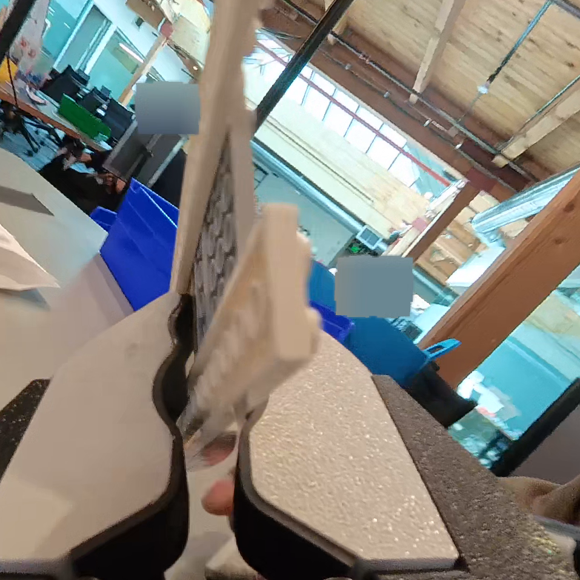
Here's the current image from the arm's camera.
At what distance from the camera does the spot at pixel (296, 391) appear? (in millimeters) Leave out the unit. 91
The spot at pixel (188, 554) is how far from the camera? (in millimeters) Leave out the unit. 249
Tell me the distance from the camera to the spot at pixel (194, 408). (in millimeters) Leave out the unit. 93
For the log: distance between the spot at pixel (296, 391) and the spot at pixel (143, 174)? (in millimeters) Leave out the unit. 2050
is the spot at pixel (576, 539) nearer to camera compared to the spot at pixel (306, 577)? No.
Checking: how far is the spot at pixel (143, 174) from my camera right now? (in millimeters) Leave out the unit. 1984
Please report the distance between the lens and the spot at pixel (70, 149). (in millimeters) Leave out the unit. 2154
